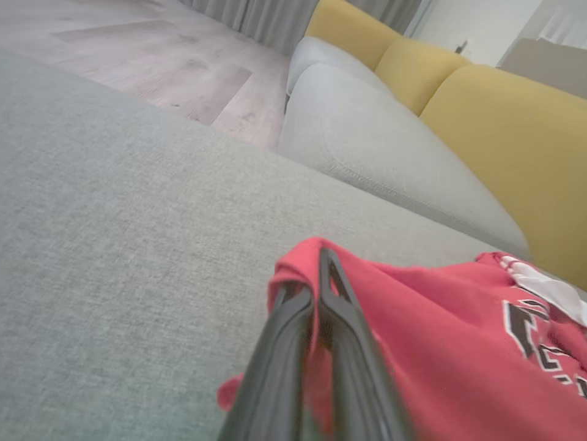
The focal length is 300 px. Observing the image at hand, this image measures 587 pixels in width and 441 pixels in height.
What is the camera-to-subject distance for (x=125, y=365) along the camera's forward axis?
0.11 m

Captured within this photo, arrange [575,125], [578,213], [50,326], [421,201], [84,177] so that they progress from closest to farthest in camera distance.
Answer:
1. [50,326]
2. [84,177]
3. [421,201]
4. [578,213]
5. [575,125]

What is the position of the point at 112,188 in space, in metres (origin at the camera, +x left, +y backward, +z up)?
(0.104, -0.180, 0.018)

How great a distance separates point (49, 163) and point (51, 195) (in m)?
0.03

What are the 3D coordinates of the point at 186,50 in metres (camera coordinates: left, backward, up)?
(0.626, -1.822, 0.995)

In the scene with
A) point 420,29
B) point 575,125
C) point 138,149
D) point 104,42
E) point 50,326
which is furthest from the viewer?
point 420,29

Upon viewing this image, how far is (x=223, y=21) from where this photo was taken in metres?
3.10

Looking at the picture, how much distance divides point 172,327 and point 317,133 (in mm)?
555

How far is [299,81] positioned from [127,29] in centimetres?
107.4

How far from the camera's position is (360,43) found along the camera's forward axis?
240.8cm

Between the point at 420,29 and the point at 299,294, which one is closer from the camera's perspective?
the point at 299,294

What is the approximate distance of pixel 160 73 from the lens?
1.39m

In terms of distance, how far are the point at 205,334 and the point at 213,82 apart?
169.2cm

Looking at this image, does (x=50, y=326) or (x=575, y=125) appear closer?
(x=50, y=326)

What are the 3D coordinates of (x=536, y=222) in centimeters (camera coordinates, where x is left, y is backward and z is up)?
(-59.9, -68.9, -0.3)

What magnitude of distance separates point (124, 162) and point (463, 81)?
1.45 m

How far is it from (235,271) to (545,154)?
36.36 inches

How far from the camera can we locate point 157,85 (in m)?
1.27

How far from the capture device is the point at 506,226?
618mm

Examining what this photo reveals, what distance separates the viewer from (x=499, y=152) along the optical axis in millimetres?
896

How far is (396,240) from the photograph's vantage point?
0.27 meters

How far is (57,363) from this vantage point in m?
0.10
